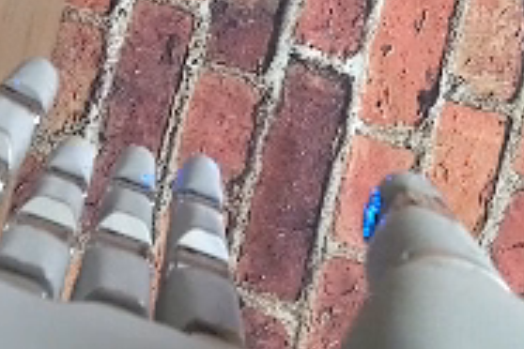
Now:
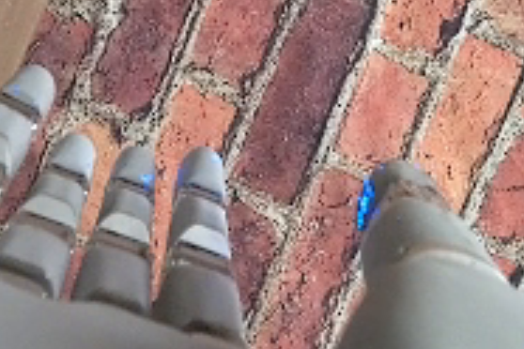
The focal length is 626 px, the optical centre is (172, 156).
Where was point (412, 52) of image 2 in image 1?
[394, 127]
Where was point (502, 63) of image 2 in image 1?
[486, 123]
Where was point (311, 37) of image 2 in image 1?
[291, 131]
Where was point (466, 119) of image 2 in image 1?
[459, 184]
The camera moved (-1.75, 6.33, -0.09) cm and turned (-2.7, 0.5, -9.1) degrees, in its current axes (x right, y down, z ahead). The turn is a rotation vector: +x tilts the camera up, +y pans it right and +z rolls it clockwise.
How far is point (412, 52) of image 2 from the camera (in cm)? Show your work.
Same point in image 1: (394, 127)
Lens distortion: small, but non-square pixels can throw off triangulation
Depth ≈ 52.6 cm
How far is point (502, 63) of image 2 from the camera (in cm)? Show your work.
Same point in image 1: (486, 123)
Lens distortion: small, but non-square pixels can throw off triangulation
Depth ≈ 52.7 cm
